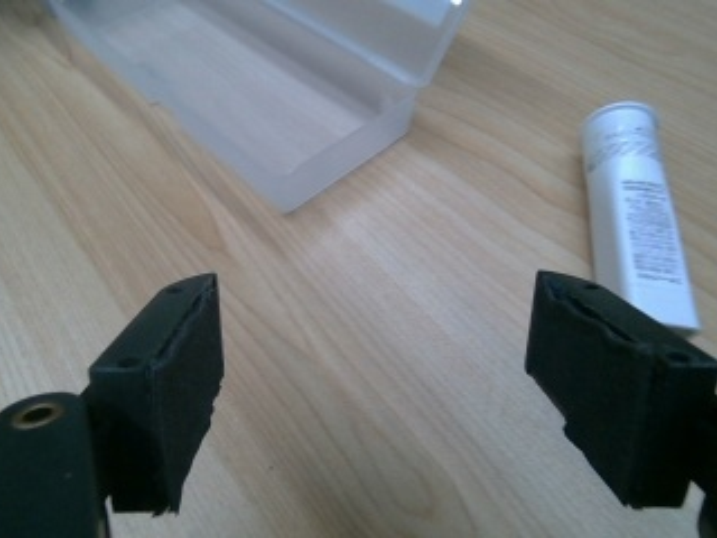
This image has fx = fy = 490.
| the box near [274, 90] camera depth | 22 cm |
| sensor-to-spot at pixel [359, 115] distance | 21 cm |
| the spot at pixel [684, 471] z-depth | 7 cm |
